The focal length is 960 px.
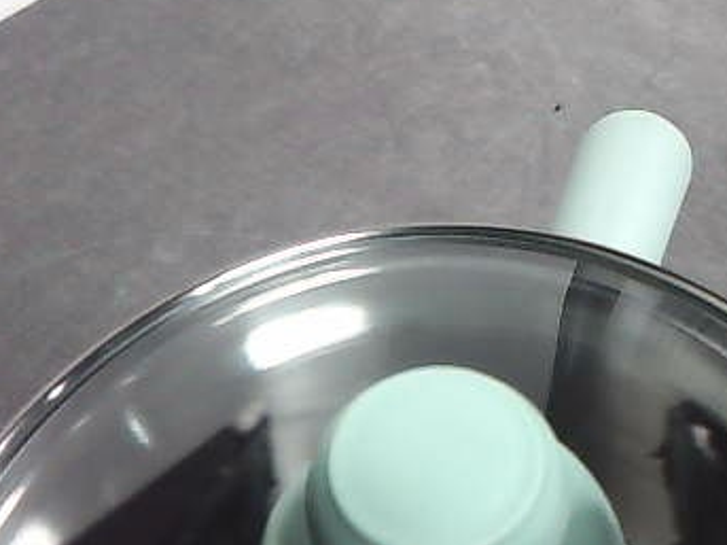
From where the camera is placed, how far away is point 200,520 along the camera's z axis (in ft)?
0.326

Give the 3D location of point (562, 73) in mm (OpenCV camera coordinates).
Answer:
(99, -99, 466)

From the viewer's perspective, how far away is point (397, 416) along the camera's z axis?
0.389 feet

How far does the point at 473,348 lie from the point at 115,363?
2.73 inches

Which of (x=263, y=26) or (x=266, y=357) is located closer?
(x=266, y=357)

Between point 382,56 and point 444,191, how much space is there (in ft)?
0.347

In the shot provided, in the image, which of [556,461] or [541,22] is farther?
[541,22]

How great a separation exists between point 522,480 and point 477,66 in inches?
15.23

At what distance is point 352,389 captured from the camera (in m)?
0.200

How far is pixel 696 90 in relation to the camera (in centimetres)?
44.9

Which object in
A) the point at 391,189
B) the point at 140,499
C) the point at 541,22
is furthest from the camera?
the point at 541,22

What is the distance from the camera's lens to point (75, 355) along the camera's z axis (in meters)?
0.369

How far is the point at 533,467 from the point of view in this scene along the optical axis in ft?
0.369

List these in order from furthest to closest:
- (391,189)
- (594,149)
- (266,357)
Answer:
(391,189), (594,149), (266,357)

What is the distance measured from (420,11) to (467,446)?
42.7 cm

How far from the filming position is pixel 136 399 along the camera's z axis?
0.609ft

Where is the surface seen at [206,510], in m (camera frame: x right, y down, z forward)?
(-0.015, 0.024, 0.101)

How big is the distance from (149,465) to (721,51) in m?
0.388

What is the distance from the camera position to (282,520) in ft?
0.403

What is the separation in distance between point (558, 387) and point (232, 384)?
0.065 m

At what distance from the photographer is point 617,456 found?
193 millimetres

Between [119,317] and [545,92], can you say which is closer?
[119,317]

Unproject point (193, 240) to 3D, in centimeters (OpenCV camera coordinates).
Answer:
(-6.9, -1.3, 40.6)
